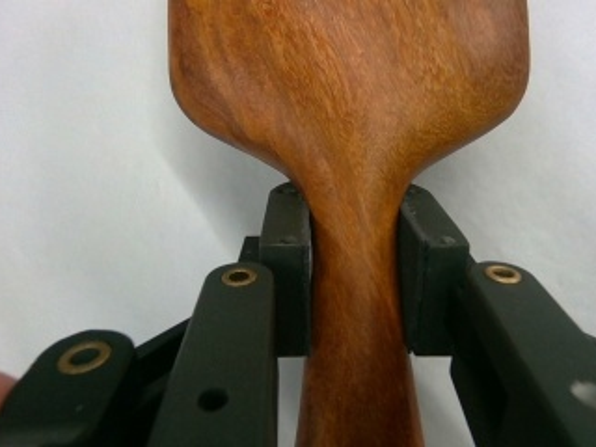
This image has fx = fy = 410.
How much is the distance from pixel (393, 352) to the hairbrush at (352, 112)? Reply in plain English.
The 3D distance between pixel (393, 352) and the hairbrush at (352, 112) comes to 2.1 inches.
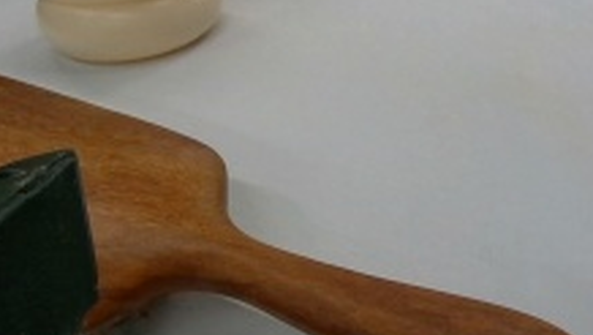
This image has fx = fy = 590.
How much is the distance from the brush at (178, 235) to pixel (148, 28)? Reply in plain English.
The 3D distance between the brush at (178, 235) and pixel (148, 28) comes to 7.5 inches.
